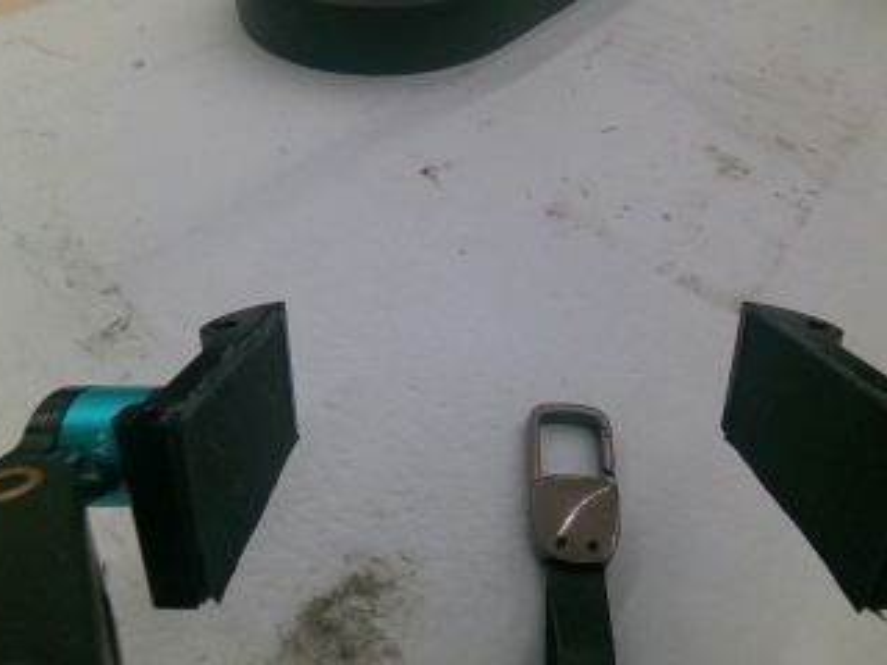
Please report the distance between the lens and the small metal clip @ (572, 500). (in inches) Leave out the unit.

5.6

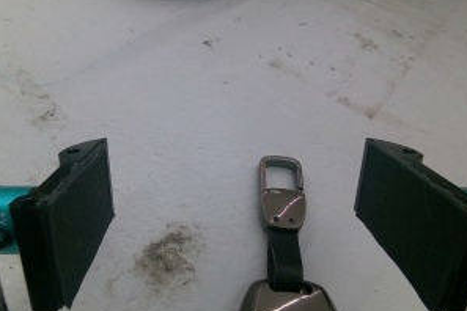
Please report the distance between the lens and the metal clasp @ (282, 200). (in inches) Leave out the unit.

6.3

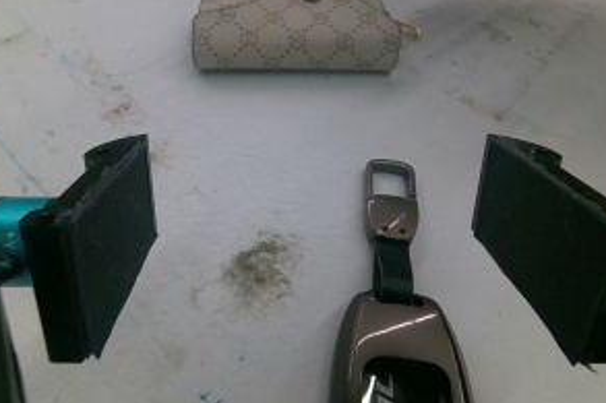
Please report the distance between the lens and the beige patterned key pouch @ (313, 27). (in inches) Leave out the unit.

9.1

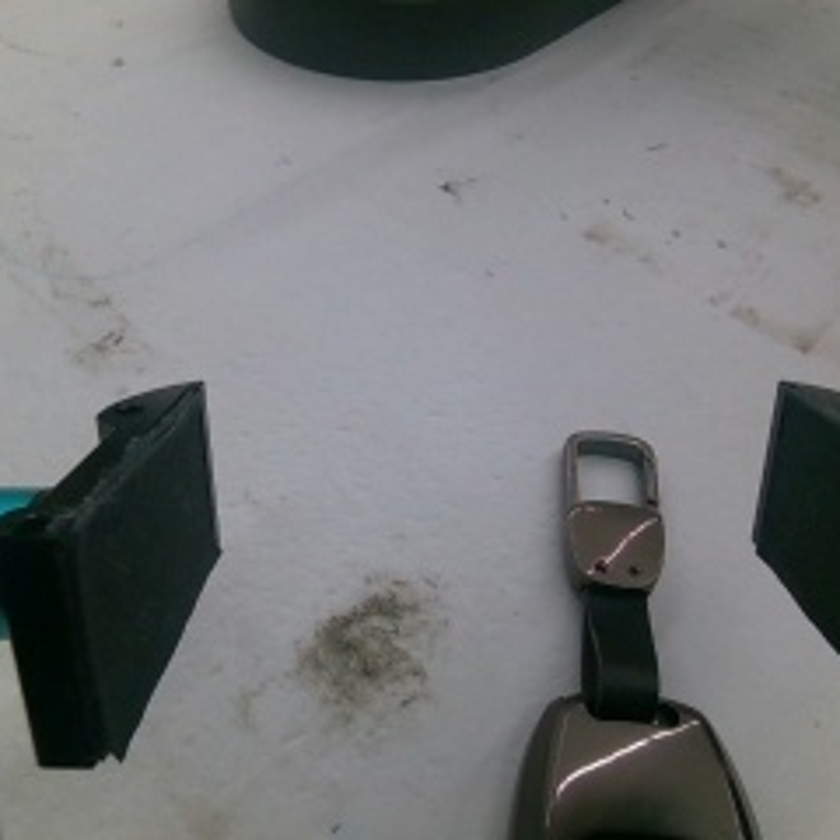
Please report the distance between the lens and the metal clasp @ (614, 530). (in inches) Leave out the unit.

6.4

